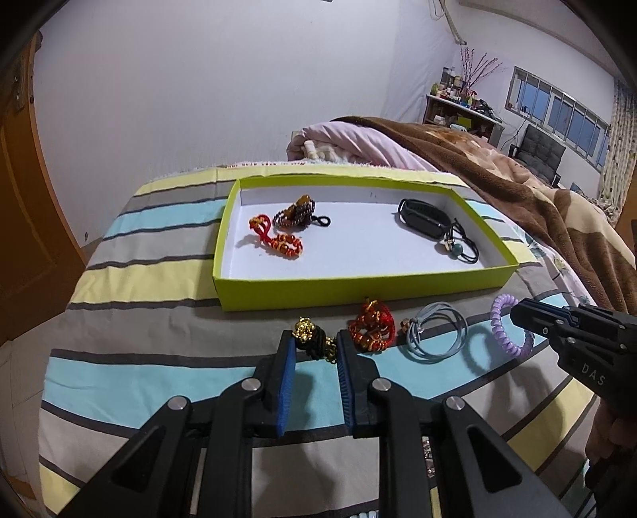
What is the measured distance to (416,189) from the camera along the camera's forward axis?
27.8cm

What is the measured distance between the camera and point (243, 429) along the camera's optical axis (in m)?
0.059

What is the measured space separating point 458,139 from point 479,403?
1014 millimetres

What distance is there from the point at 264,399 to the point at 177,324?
0.111m

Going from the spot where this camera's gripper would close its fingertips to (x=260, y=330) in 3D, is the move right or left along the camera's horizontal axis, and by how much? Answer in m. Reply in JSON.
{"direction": "left", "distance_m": 0.036}

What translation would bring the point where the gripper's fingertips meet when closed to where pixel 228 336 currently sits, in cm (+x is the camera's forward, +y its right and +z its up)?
(2.0, -5.6, -0.7)

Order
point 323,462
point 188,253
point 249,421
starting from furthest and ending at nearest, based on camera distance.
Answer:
point 188,253 → point 323,462 → point 249,421

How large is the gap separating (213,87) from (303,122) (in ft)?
1.895

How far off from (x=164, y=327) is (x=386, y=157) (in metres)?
0.551

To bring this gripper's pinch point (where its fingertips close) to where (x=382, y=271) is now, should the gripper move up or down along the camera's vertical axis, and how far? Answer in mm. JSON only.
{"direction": "up", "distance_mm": 37}

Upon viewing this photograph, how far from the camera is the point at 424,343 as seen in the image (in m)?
0.159

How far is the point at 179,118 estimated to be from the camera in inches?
31.71

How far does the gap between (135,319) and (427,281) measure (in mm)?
222

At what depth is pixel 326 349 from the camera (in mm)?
118

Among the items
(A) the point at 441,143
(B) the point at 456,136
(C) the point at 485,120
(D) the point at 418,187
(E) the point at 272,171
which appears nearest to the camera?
(D) the point at 418,187

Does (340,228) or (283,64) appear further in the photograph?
(283,64)

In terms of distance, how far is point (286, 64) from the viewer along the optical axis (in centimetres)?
90.5

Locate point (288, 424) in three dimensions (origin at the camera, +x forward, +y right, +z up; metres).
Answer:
(0.116, -0.014, -0.083)

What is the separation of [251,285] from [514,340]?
227 mm

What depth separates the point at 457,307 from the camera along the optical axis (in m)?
0.182

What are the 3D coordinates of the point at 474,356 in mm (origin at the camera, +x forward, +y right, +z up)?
(151, 123, -63)

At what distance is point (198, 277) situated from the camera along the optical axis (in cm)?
18.4

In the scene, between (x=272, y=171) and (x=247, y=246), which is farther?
(x=272, y=171)

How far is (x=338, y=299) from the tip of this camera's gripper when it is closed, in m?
0.043

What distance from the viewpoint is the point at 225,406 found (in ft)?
0.215

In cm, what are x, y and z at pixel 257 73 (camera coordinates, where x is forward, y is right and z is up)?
(86.6, -27.4, 96.7)

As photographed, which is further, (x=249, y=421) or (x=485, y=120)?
(x=485, y=120)
